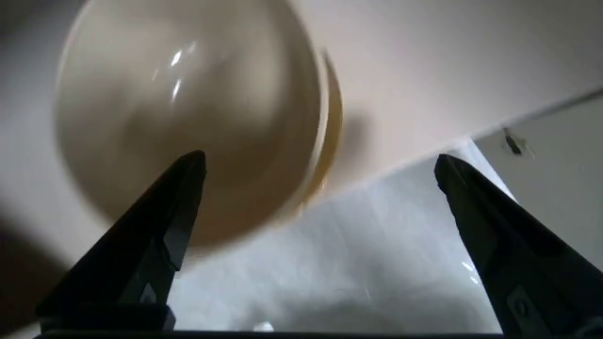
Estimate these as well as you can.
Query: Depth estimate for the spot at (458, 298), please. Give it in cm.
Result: The spot at (458, 298) sits about 58.8 centimetres away.
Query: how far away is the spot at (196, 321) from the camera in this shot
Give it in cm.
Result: Somewhere near 71.1 centimetres.
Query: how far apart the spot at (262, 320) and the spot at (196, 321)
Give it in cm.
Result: I get 16.4 centimetres.
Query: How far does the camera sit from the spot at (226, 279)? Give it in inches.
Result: About 27.1 inches.
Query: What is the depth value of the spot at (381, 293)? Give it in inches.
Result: Close to 24.4 inches.
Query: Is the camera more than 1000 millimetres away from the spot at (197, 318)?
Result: No
